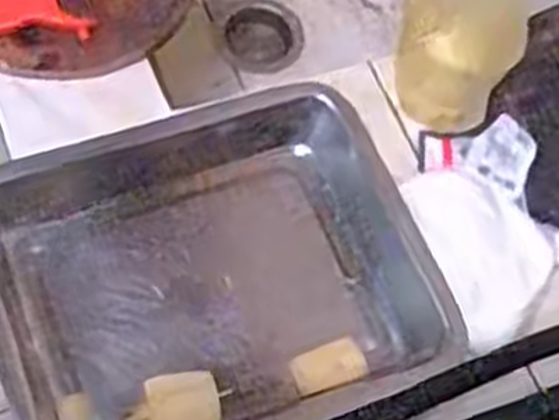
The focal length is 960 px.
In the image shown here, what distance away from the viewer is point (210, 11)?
1145 millimetres

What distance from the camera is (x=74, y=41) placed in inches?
28.60

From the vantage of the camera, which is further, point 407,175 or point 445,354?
point 407,175

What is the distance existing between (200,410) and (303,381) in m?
0.075

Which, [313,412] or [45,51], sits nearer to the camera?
[313,412]

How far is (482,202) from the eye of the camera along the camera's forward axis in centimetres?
71.0

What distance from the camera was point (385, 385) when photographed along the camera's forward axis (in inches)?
24.77

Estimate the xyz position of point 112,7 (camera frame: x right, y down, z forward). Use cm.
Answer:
(-12.8, -15.5, 73.9)

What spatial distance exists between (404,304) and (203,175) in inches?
6.78

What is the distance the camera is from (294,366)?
25.59 inches

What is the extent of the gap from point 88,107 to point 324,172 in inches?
7.65

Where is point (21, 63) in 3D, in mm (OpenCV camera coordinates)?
(-196, -111, 722)

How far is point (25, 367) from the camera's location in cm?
63.5

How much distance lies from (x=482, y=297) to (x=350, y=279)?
0.093 meters

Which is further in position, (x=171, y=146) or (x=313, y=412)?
(x=171, y=146)

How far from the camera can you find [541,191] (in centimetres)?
71.2

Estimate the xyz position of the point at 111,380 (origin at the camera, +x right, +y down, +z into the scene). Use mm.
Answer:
(-113, 115, 639)

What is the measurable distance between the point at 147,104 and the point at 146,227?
0.120m

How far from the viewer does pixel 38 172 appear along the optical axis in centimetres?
67.0

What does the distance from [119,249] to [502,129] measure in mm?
286

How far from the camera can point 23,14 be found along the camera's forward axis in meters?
0.717
